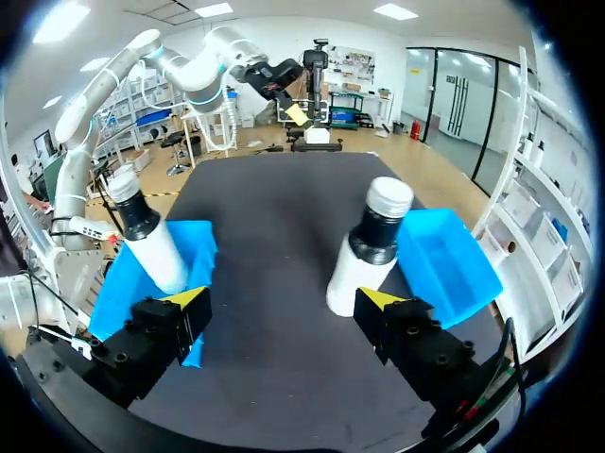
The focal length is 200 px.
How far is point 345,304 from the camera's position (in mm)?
243

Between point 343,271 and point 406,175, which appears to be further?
point 406,175

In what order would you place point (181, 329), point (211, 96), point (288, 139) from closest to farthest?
point (181, 329) < point (211, 96) < point (288, 139)

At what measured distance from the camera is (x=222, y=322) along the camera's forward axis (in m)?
0.254

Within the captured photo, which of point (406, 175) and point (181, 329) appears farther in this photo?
point (406, 175)

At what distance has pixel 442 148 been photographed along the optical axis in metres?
3.030

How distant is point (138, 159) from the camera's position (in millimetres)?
2268

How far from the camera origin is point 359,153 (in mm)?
706

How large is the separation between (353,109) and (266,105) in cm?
179.6

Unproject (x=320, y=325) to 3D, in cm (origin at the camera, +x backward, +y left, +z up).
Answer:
(-25.4, -4.1, -14.7)

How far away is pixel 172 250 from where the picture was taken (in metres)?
0.247

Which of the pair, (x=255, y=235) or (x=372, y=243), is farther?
(x=255, y=235)

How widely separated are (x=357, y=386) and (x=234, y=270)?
266 millimetres

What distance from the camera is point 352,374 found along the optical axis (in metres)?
0.194

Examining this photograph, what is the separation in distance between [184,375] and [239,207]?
368 millimetres

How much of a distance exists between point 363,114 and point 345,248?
14.579 ft

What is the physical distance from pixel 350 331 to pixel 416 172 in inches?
108.95

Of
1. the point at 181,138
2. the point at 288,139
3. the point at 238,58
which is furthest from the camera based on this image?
the point at 288,139

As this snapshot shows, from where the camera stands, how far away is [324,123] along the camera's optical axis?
3378 mm

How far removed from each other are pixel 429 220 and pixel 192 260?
47.6cm

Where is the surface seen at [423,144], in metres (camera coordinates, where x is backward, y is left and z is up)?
(-3.294, -2.727, 1.595)

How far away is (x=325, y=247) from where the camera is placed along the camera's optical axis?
1.204 ft

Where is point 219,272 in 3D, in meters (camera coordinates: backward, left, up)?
(-0.321, 0.124, -0.088)
